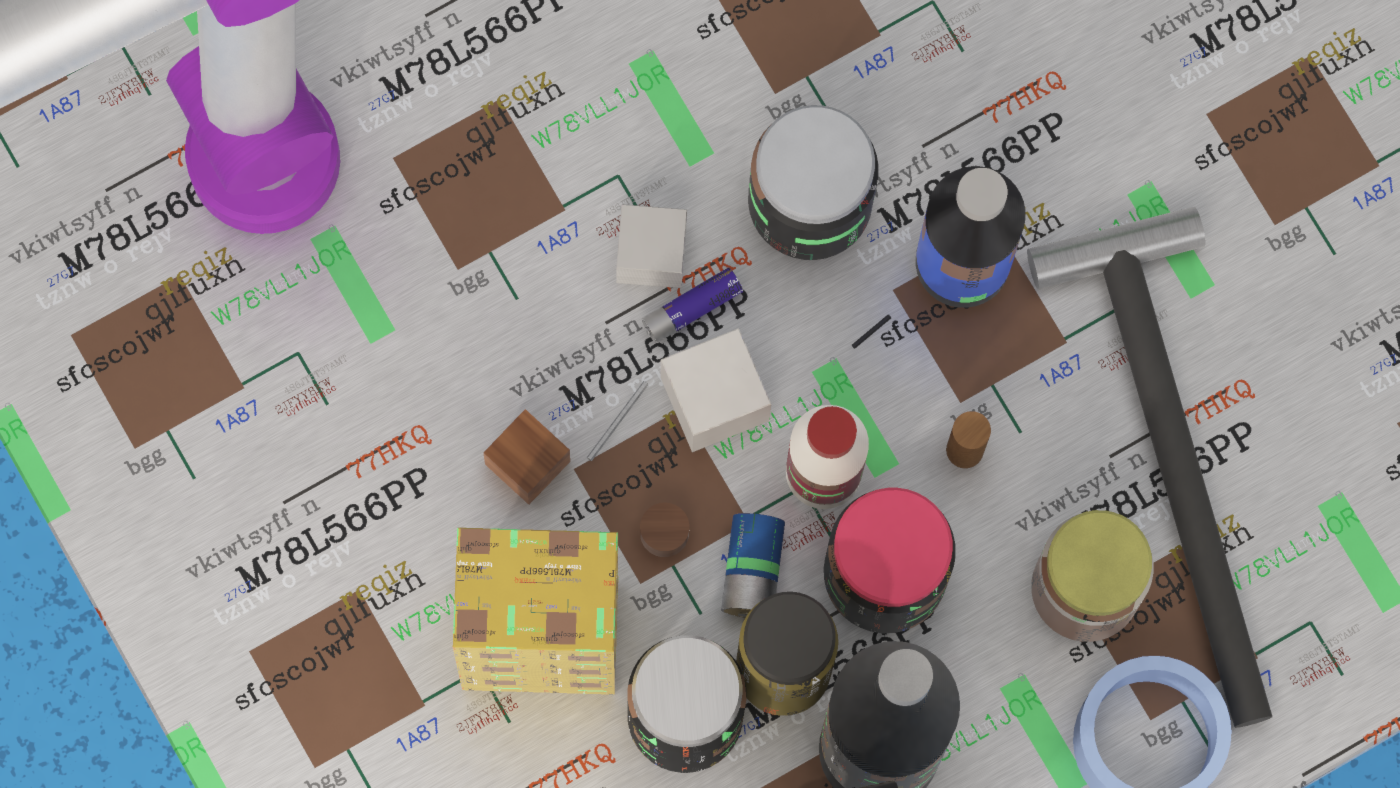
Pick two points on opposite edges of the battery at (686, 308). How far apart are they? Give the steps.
True span ≈ 6.7 cm
Edges: (646, 332), (737, 278)
Span in the image = √((737 - 646)² + (332 - 278)²) = 106 px
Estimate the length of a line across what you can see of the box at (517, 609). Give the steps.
True span ≈ 9.6 cm
Edges: (454, 608), (616, 613)
Span in the image = √((616 - 454)² + (613 - 608)²) = 162 px
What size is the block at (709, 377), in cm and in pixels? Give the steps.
True span ≈ 6.1 cm
Edges: (697, 345), (733, 434)
Span in the image = √((733 - 697)² + (434 - 345)²) = 96 px
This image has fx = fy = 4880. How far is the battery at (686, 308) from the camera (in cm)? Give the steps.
Distance = focal length × true span / span in the image = 4880 × 6.7 / 106 = 308.5 cm
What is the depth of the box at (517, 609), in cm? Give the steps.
Distance = focal length × true span / span in the image = 4880 × 9.6 / 162 = 289.2 cm
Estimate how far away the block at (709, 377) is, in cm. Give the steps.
Distance = focal length × true span / span in the image = 4880 × 6.1 / 96 = 310.1 cm
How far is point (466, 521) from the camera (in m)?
3.075
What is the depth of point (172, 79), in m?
2.985
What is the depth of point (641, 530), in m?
3.054
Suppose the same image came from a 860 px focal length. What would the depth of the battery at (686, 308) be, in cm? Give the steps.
Distance = focal length × true span / span in the image = 860 × 6.7 / 106 = 54.4 cm
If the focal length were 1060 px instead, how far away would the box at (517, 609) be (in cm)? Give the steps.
Distance = focal length × true span / span in the image = 1060 × 9.6 / 162 = 62.8 cm
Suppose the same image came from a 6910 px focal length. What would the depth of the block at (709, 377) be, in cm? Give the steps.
Distance = focal length × true span / span in the image = 6910 × 6.1 / 96 = 439.1 cm
